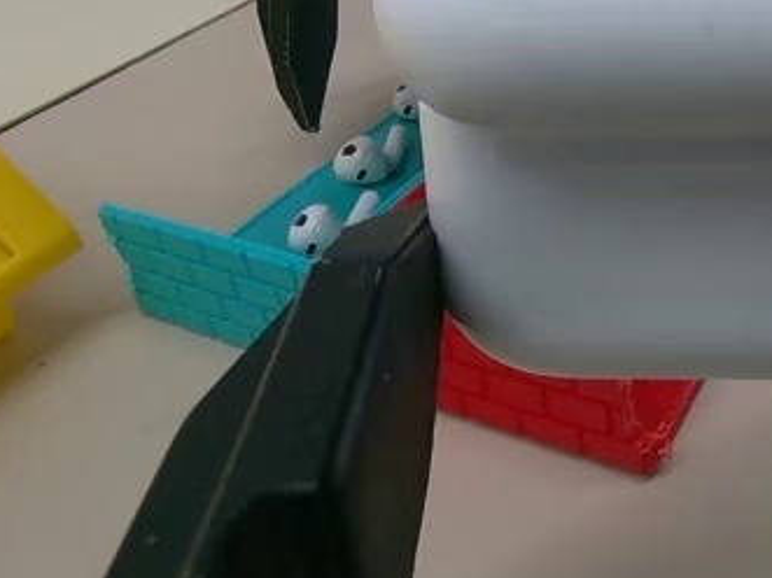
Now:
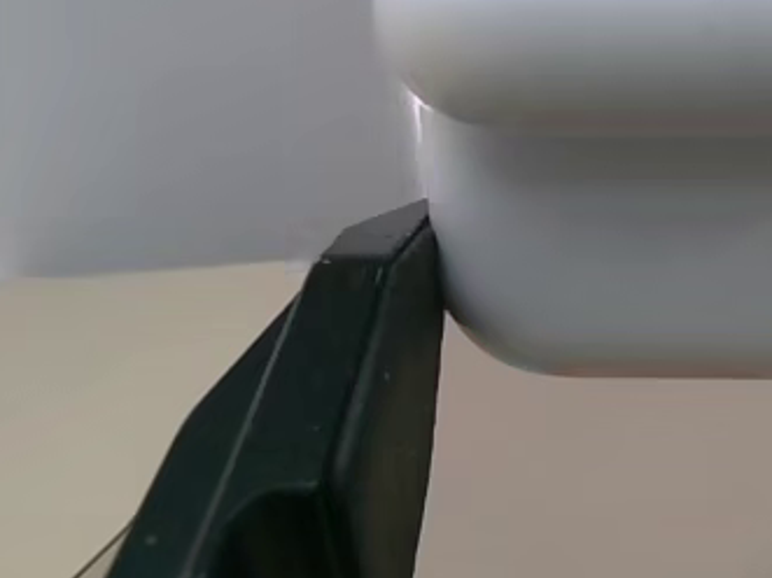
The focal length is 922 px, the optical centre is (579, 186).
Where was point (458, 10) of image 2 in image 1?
moved
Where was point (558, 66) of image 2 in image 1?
moved
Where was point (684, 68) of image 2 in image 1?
moved
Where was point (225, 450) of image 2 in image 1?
on the gripper
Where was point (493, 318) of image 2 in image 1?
on the gripper
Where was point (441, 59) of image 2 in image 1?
moved
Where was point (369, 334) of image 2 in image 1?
on the gripper
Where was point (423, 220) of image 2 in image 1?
on the gripper
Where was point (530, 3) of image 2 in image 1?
moved
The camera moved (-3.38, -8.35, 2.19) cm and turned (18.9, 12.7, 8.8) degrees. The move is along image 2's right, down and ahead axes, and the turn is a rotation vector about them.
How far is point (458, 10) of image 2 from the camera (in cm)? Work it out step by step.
Match in image 1: it moved, so can't triangulate
Depth ≈ 7.0 cm
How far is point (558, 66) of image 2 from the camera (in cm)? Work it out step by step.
Match in image 1: it moved, so can't triangulate
Depth ≈ 7.0 cm
